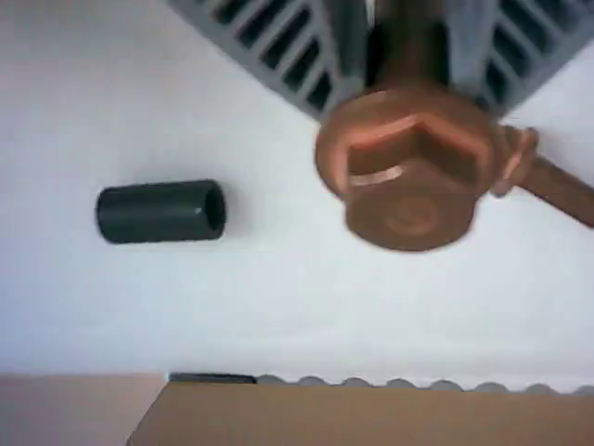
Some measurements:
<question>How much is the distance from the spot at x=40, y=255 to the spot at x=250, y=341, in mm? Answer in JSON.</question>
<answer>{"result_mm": 144}</answer>
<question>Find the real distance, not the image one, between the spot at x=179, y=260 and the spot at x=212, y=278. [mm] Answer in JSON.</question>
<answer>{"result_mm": 24}</answer>
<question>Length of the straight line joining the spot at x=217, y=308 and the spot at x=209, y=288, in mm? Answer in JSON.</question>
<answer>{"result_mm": 14}</answer>
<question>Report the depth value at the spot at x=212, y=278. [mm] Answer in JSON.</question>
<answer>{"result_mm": 271}</answer>
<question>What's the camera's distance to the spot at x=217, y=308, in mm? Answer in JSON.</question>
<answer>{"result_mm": 269}</answer>
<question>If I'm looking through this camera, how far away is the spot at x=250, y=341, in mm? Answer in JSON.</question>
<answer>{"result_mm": 268}</answer>
